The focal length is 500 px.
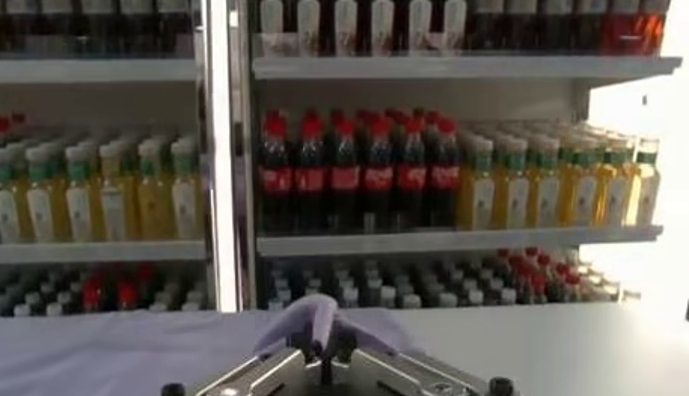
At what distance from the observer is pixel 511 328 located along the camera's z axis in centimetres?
49.0

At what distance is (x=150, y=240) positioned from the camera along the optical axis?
101.4 centimetres

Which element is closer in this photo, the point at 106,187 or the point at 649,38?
the point at 106,187

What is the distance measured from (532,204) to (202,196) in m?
0.691

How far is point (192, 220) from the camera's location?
1.008 metres

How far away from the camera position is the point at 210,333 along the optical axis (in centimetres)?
46.2

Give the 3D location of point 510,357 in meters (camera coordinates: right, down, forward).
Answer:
(0.143, 0.139, 0.435)

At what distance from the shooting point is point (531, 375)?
1.342ft

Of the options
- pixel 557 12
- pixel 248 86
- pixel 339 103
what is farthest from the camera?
pixel 339 103

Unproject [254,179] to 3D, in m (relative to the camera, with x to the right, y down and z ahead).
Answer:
(-0.184, -0.036, 1.002)

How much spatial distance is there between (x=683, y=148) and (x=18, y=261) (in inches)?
55.73

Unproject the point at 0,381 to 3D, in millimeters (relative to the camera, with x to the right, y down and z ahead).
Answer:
(-278, 148, 374)

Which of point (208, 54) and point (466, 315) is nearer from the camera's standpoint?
point (466, 315)

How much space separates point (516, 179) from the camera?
1.079 m

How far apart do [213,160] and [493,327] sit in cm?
58.2

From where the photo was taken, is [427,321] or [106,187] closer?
[427,321]

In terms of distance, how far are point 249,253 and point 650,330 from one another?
2.255ft

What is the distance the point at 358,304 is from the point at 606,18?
31.00 inches

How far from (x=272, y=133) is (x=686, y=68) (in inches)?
34.85

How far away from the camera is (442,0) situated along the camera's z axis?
104.9cm

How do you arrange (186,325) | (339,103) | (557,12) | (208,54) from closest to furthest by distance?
(186,325) → (208,54) → (557,12) → (339,103)

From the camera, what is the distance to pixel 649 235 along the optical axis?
112.6 cm

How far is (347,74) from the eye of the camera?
1.005m
